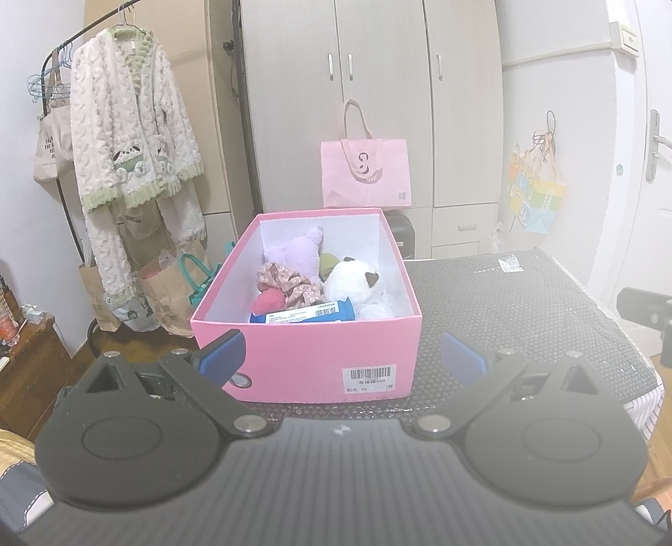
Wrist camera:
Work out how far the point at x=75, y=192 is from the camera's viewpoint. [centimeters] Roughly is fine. 105
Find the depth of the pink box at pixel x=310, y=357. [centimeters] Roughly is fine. 26
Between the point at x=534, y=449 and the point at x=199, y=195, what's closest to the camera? point at x=534, y=449
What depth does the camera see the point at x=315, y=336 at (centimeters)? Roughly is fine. 25
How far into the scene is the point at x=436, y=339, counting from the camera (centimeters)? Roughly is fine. 37
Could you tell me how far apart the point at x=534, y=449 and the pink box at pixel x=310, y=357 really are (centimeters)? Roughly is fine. 23
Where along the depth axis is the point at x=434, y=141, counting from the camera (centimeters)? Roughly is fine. 115
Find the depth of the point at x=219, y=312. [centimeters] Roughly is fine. 31
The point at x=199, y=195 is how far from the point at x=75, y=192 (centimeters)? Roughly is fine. 65
